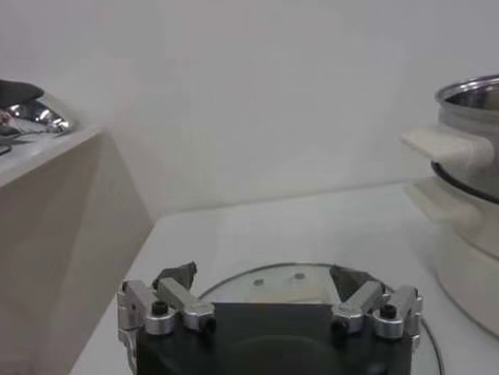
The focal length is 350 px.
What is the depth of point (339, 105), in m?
0.627
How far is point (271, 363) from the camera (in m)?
0.124
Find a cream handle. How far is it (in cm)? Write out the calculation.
Location: (452, 146)
Edge pixels: (404, 132), (492, 160)
Apparent size = √((492 - 404)² + (160 - 132)²) = 92 px
Real size ≈ 8.0 cm
Depth = focal length · real size / apparent size = 350 · 8.0 / 92 = 30.4 cm
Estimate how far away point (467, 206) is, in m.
0.304
